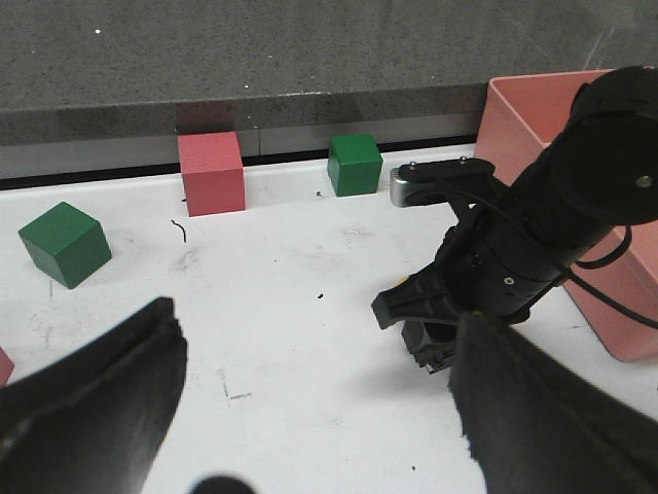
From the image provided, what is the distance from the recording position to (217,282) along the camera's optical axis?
466 millimetres

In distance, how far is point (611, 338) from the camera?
439 millimetres

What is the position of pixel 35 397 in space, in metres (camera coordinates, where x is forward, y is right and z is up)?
(0.066, -0.038, -0.022)

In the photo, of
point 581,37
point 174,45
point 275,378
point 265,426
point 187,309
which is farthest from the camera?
point 581,37

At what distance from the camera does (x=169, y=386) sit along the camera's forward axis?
0.319 ft

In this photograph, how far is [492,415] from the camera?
9.5 centimetres

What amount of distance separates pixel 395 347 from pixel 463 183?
6.93 inches

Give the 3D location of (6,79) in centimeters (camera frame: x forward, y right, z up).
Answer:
(50.2, -31.9, 14.2)

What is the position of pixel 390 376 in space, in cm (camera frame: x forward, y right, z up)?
(41.2, 4.9, -12.4)

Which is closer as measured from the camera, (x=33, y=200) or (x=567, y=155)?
(x=567, y=155)

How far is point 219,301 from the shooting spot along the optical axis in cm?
45.2

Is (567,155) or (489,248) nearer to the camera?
(567,155)

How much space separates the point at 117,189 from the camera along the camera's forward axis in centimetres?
53.9

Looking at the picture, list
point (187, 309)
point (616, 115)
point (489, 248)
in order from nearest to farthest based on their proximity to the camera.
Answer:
point (616, 115) → point (489, 248) → point (187, 309)

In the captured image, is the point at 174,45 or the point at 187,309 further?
the point at 174,45

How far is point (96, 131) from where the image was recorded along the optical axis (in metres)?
0.506

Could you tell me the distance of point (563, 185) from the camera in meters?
0.244

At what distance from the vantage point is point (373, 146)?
550 millimetres

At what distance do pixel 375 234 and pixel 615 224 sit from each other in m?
0.299

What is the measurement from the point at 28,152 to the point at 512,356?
1.803 ft

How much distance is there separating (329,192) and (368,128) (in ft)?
0.305

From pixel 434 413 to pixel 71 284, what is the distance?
32.5 cm

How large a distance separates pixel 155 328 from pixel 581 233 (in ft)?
0.773
